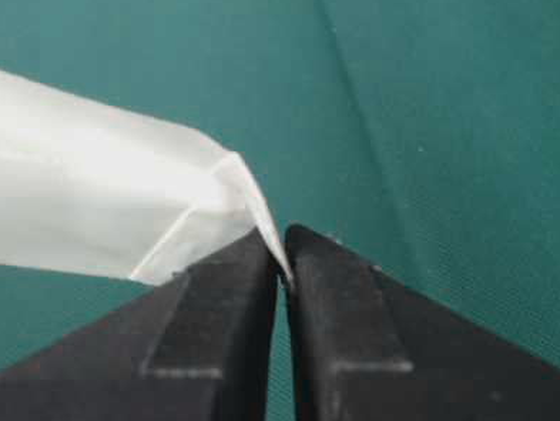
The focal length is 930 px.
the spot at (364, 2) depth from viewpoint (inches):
13.6
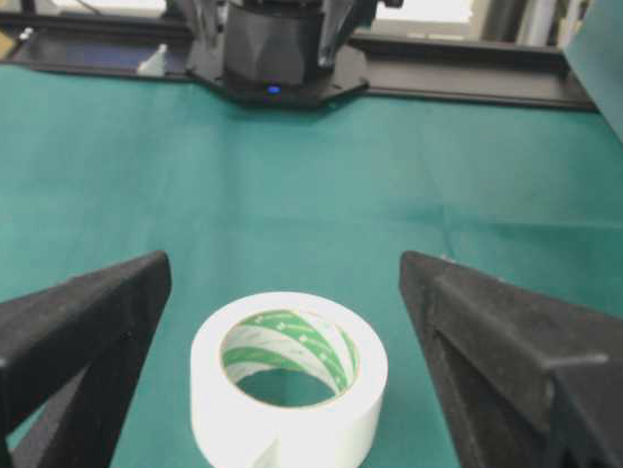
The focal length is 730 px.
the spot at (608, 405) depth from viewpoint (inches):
3.0
